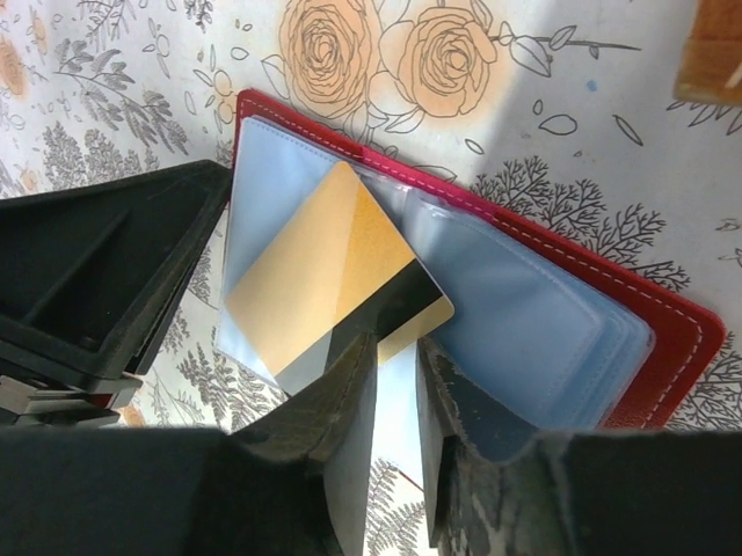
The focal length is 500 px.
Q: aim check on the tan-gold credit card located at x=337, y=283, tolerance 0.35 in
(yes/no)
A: no
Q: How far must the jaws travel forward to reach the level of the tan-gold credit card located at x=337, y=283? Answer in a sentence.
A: The tan-gold credit card located at x=337, y=283 lies ahead of the gripper tips, along the gripper axis, by 0.020 m.
